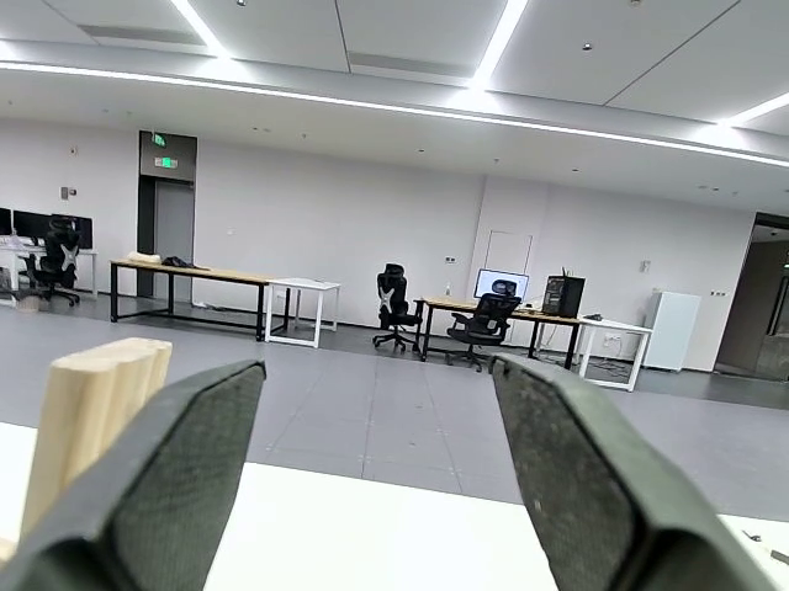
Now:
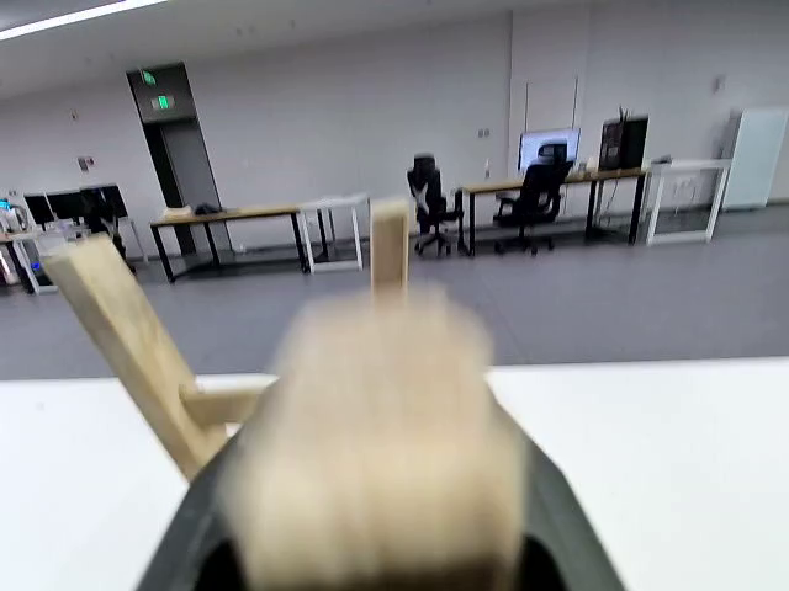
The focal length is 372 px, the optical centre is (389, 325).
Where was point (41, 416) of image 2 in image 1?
out of view
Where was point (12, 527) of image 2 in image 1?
out of view
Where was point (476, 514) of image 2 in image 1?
out of view
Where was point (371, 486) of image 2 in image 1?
out of view
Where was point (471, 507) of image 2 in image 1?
out of view
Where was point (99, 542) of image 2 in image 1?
out of view
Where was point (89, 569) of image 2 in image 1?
out of view
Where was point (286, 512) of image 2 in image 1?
out of view
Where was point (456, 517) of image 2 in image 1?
out of view
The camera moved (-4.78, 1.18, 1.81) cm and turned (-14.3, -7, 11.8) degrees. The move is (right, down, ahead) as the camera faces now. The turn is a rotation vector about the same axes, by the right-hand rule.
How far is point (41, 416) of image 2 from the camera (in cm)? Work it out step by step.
In image 1: out of view, so can't triangulate
Estimated depth ≈ 49.6 cm
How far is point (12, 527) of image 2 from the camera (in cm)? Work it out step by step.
In image 1: out of view, so can't triangulate
Estimated depth ≈ 33.4 cm
